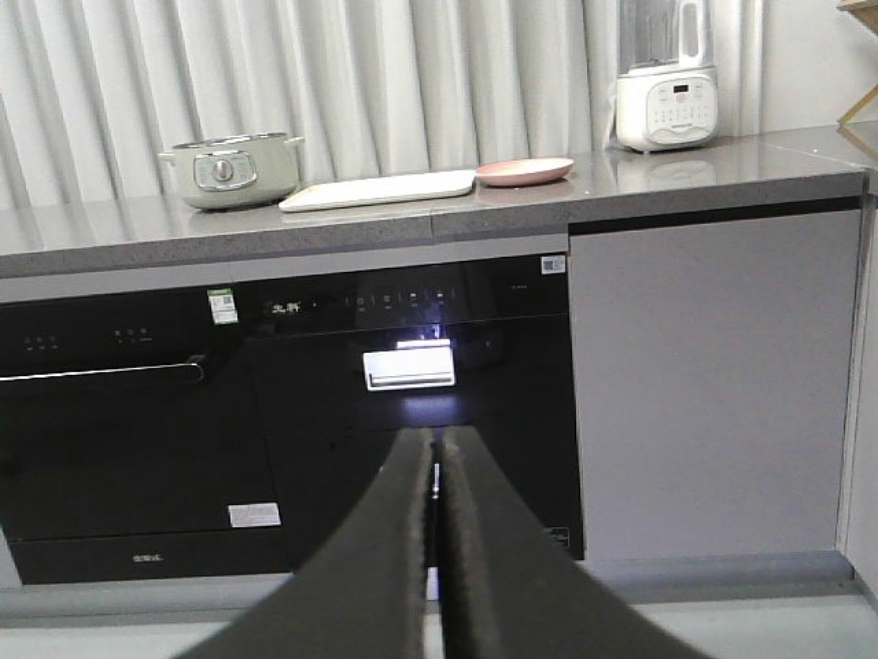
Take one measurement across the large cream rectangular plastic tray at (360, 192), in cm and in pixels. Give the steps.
Physical size ≈ 38.1 cm
Endpoints: (282, 200), (472, 181)
Size in the image = sqrt((472 - 282)^2 + (200 - 181)^2) = 191 px
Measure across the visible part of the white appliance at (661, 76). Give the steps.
Physical size ≈ 19.8 cm
Endpoints: (619, 76), (715, 76)
Size in the image = 715 - 619 = 96 px
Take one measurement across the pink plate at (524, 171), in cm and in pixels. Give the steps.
Physical size ≈ 17.9 cm
Endpoints: (476, 177), (570, 167)
Size in the image = sqrt((570 - 476)^2 + (177 - 167)^2) = 95 px
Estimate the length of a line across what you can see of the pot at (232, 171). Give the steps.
Physical size ≈ 24.0 cm
Endpoints: (177, 178), (296, 164)
Size in the image = sqrt((296 - 177)^2 + (178 - 164)^2) = 120 px
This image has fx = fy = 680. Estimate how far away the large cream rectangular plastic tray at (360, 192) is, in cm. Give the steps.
Depth = focal length * physical size / size in the image = 680 * 38.1 / 191 = 135.6 cm
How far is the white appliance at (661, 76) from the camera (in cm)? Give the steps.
Depth = focal length * physical size / size in the image = 680 * 19.8 / 96 = 140.2 cm
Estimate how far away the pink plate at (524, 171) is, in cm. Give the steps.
Depth = focal length * physical size / size in the image = 680 * 17.9 / 95 = 128.1 cm
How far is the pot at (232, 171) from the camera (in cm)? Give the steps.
Depth = focal length * physical size / size in the image = 680 * 24.0 / 120 = 136.0 cm
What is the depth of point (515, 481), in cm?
130.5
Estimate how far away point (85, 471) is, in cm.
135.2
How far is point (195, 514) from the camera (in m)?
1.374
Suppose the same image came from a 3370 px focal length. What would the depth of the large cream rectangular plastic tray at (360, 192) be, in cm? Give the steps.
Depth = focal length * physical size / size in the image = 3370 * 38.1 / 191 = 672.2 cm
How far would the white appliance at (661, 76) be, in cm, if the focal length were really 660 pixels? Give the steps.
Depth = focal length * physical size / size in the image = 660 * 19.8 / 96 = 136.1 cm
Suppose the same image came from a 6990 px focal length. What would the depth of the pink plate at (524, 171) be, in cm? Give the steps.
Depth = focal length * physical size / size in the image = 6990 * 17.9 / 95 = 1317.1 cm
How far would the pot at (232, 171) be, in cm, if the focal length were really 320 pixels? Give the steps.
Depth = focal length * physical size / size in the image = 320 * 24.0 / 120 = 64.0 cm
